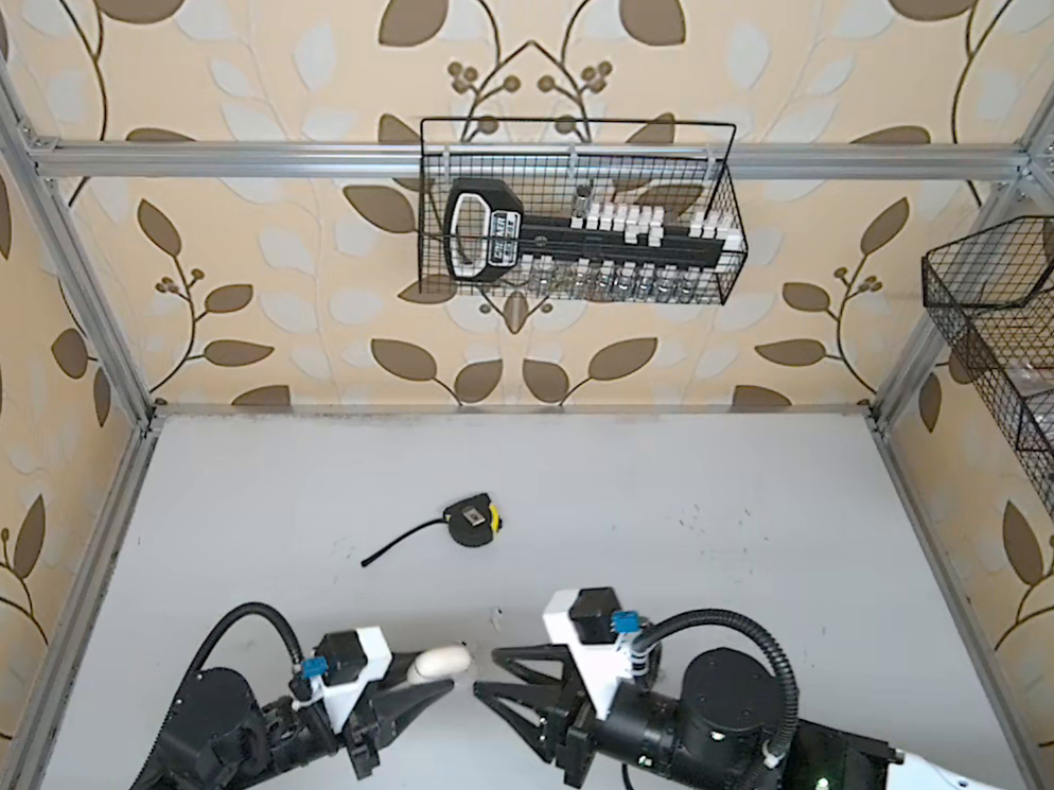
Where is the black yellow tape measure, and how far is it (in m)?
(473, 522), 1.051 m
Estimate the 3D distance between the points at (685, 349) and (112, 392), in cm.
87.8
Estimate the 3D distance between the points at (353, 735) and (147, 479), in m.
0.695
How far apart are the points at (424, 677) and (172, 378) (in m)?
0.790
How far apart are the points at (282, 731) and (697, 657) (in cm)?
31.3
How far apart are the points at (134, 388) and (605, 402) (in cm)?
74.1
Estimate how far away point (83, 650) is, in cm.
98.8
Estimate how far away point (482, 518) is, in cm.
105.1
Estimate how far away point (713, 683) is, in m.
0.489
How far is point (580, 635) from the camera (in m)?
0.540
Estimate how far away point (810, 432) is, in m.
1.183
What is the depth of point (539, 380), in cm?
122.3
